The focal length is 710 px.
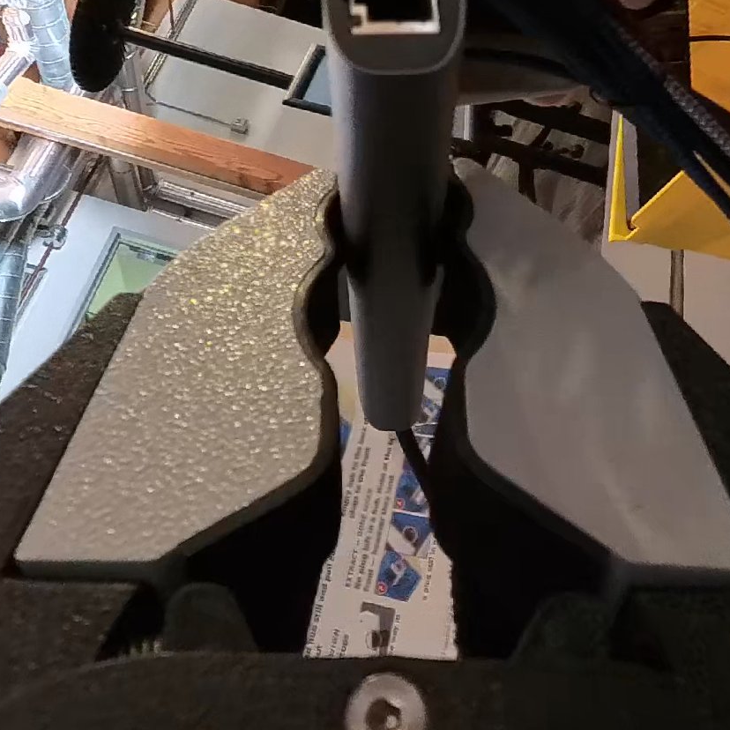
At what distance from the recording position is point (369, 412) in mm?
151

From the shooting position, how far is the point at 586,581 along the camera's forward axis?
6.8 cm

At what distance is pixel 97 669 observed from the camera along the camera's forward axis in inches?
2.30

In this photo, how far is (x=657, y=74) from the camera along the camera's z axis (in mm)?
126

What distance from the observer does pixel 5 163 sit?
3.785 m

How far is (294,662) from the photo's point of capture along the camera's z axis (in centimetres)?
5.9
